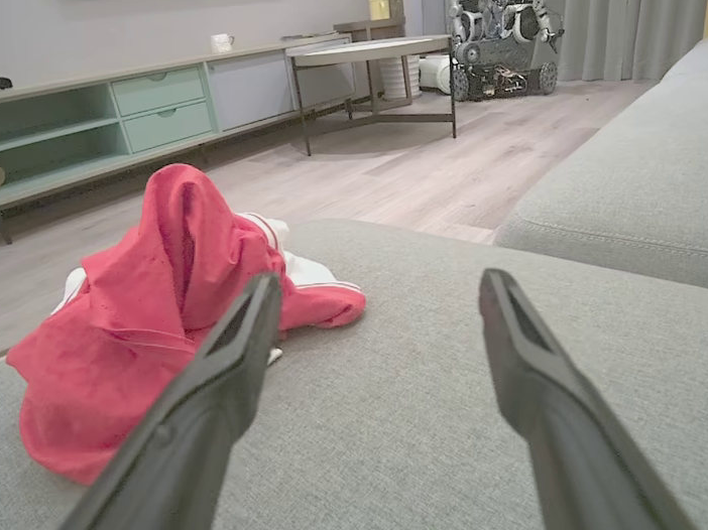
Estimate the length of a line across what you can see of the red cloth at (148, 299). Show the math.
True size ≈ 18.0 cm
Edges: (23, 437), (230, 210)
Apparent size = √((230 − 23)² + (437 − 210)²) = 307 px
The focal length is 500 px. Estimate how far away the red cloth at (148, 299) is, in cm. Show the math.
Distance from the camera = focal length × true size ÷ apparent size = 500 × 18.0 ÷ 307 = 29.3 cm
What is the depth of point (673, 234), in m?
0.532
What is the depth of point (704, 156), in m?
0.650
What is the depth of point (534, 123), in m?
2.504
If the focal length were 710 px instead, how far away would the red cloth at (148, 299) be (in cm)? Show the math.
Distance from the camera = focal length × true size ÷ apparent size = 710 × 18.0 ÷ 307 = 41.6 cm
